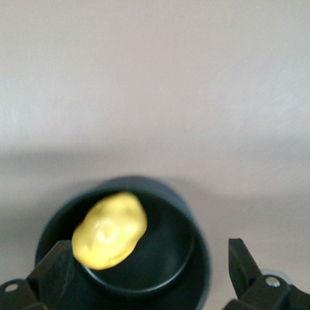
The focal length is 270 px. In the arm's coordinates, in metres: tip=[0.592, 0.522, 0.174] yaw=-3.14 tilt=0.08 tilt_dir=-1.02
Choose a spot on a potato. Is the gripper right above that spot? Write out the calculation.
Potato: pixel (109, 229)
Spot straight below the gripper: (162, 195)
Offset right in the picture ≈ -0.053 m
Offset up in the picture ≈ -0.028 m
Picture right, in the arm's axes = (cos(yaw), sin(yaw)) = (cos(-3.14), sin(-3.14)) = (-1.000, -0.002)
Picture up, in the arm's axes = (-sin(yaw), cos(yaw)) = (0.002, -1.000)
Move = offset right × picture right + offset up × picture up = -0.053 × (-1.000, -0.002) + (-0.028) × (0.002, -1.000) = (0.053, 0.028) m
Target = tip + move = (0.592, 0.522) + (0.053, 0.028) = (0.645, 0.550) m
Length of the move = √(0.053² + 0.028²) = 0.060 m
Lined up (within 0.02 m)? 0.060 ≥ 0.02, so no
